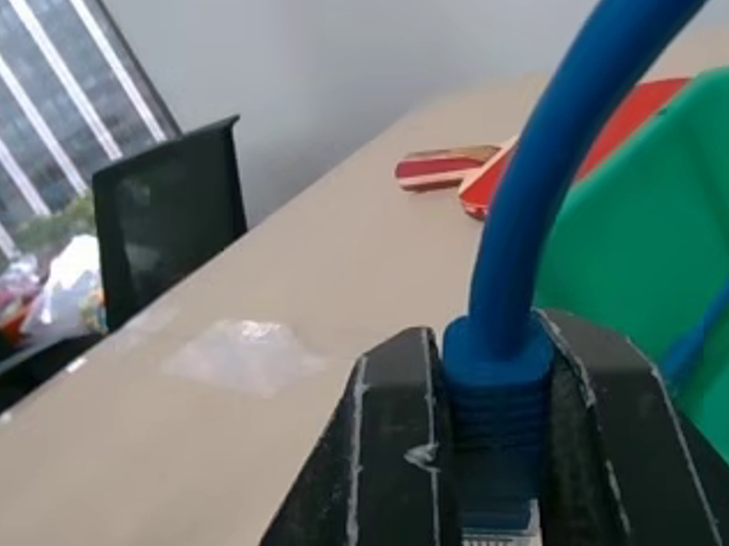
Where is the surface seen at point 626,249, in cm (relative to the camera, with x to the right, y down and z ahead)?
(8.6, -0.8, 29.5)

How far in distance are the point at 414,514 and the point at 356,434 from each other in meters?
0.01

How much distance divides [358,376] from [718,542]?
3.3 centimetres

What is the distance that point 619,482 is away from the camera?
6.5cm

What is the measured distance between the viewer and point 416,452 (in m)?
0.07

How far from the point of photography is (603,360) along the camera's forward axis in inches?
3.14

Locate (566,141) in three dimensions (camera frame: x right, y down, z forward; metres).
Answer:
(0.015, -0.010, 0.069)

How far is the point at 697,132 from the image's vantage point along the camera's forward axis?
0.31 meters

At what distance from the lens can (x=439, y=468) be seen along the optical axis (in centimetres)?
6.9

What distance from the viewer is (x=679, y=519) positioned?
6.2 centimetres

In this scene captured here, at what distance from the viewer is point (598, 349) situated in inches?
3.22

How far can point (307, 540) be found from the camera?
65 millimetres

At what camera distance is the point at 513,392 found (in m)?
0.08

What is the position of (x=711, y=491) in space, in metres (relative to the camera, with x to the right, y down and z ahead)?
(0.025, 0.016, 0.065)
